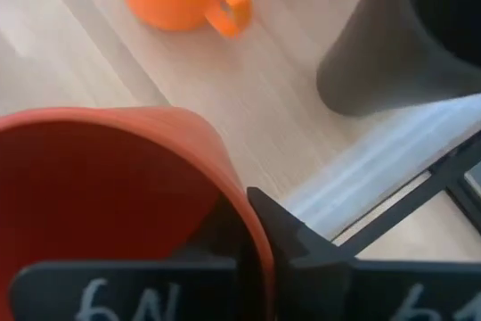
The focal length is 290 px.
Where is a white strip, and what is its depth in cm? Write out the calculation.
Location: (393, 169)
Endpoints: (371, 130), (408, 181)
Size in the image = √((408 - 371)² + (181 - 130)²) = 63 px
Real size ≈ 4.9 cm
Distance from the camera = focal length × real size / size in the image = 290 × 4.9 / 63 = 22.6 cm
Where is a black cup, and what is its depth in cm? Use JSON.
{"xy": [388, 55], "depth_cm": 12.5}
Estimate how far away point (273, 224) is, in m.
0.076
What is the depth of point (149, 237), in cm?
14.4
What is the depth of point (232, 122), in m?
0.234
